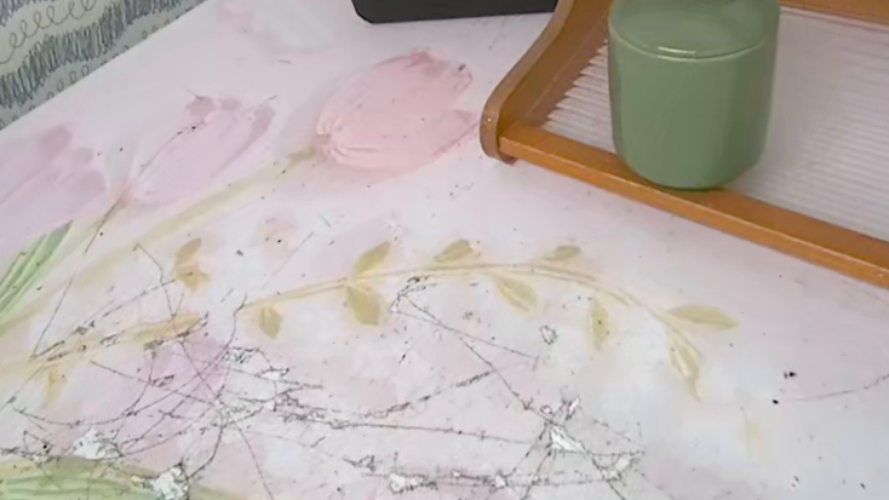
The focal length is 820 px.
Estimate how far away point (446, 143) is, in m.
0.484
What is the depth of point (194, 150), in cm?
52.9
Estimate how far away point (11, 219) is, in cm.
51.9
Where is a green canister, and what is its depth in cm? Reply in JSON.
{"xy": [694, 18], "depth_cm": 34.9}
